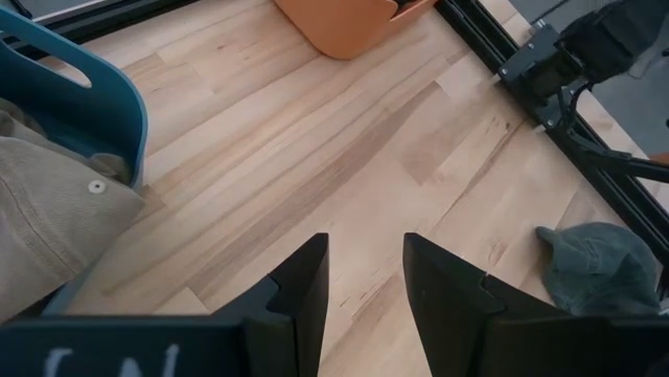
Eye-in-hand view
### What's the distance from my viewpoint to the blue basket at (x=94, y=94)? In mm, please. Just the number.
246

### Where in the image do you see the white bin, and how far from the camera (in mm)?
white bin not found

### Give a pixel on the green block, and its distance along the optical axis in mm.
can't see any green block

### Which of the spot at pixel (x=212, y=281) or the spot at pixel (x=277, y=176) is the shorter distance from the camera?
spot at pixel (x=212, y=281)

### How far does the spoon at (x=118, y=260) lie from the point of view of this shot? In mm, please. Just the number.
not in this picture

